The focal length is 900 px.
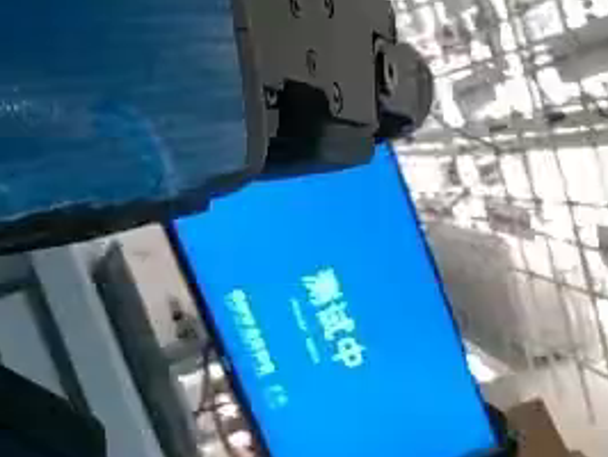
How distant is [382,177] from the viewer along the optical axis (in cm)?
134.4

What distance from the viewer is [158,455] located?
3.973 ft

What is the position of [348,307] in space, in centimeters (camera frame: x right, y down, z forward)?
(6.6, 12.0, 134.5)

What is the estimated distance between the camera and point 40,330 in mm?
1130

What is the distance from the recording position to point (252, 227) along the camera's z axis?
1.311 metres

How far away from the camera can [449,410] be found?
138.1cm

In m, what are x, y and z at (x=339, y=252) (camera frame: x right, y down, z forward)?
(0.051, 0.038, 1.338)

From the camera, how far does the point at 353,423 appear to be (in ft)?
4.425

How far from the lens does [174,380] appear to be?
1.368 m

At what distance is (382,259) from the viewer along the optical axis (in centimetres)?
135.3

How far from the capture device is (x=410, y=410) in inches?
53.85
